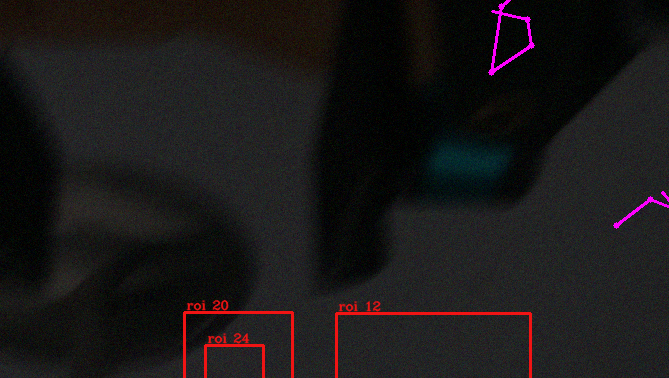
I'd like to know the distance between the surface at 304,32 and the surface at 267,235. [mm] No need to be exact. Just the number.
107
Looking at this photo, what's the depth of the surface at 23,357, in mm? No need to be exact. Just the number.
328
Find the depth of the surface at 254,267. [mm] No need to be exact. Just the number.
314
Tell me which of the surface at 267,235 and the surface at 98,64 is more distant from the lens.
surface at 267,235
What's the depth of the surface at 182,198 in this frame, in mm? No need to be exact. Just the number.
271
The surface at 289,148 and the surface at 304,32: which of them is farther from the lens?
surface at 289,148
